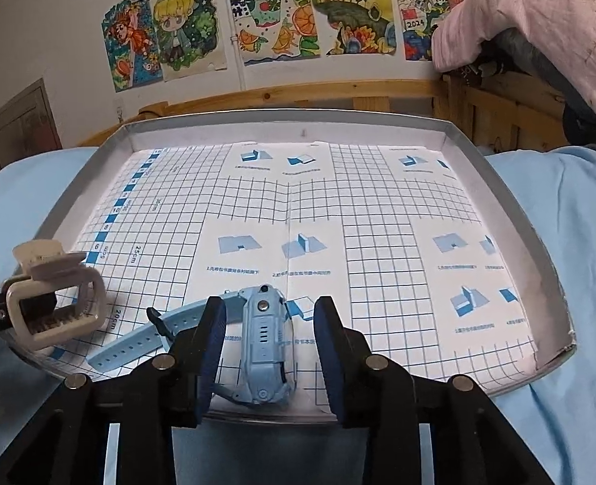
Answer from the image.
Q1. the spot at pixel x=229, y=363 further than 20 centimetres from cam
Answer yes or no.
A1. no

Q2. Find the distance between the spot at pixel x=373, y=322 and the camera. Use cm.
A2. 15.7 centimetres

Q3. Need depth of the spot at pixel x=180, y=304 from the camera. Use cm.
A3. 16.0 centimetres

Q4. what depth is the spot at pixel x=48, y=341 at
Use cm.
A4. 10.6 centimetres

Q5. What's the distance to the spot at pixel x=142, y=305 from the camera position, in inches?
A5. 6.3 inches

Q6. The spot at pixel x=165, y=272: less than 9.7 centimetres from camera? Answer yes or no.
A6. no

